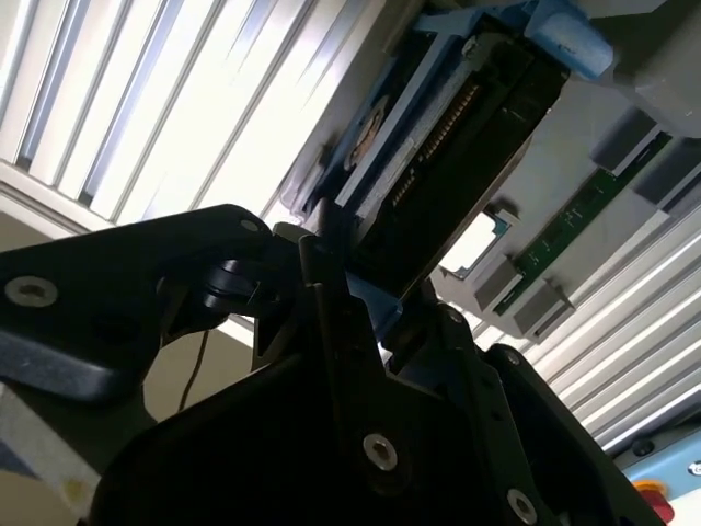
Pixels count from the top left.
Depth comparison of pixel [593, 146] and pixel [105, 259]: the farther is pixel [593, 146].
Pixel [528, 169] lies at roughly 25.5cm from the camera.
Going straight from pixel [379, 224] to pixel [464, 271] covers 17.1cm.
